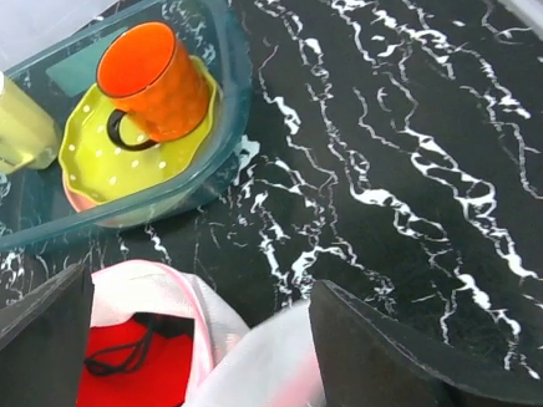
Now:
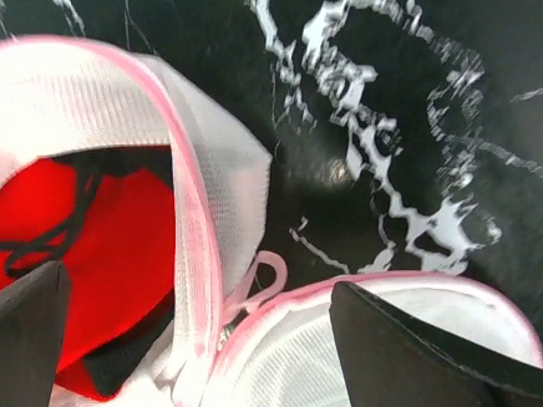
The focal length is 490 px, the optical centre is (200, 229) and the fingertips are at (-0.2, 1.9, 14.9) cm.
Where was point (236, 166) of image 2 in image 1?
[231, 334]
